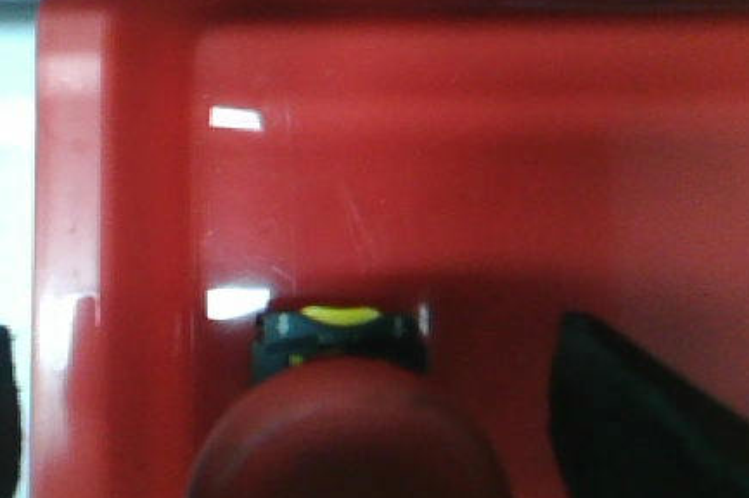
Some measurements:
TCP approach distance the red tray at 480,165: 6 centimeters
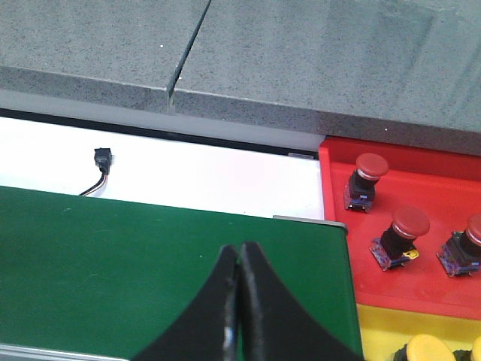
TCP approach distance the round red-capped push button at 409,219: 25 centimeters
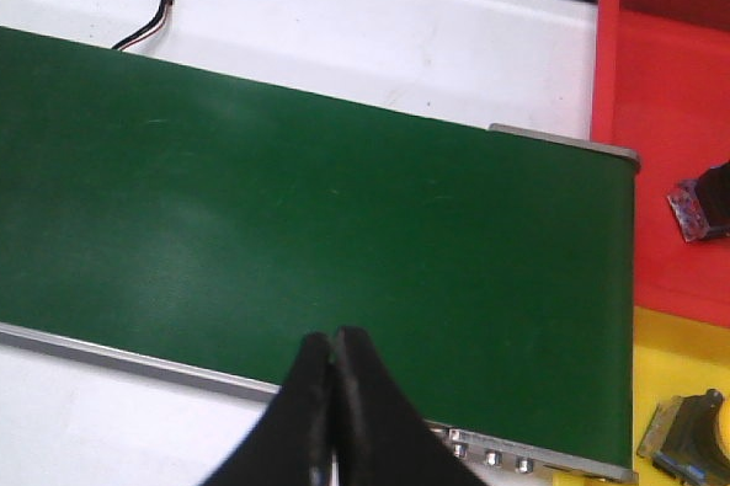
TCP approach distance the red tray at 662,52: 34 centimeters
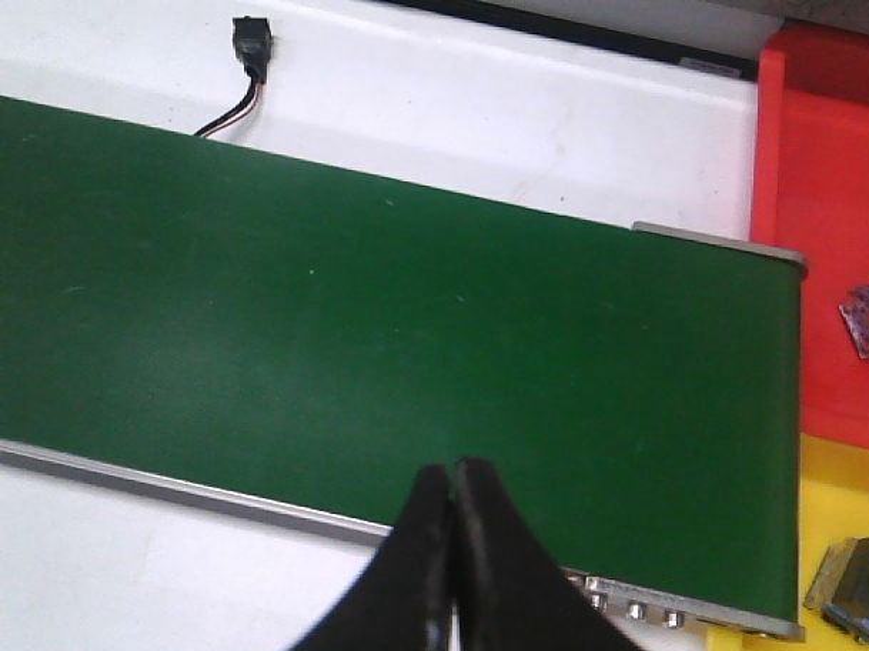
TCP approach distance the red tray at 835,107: 36 centimeters
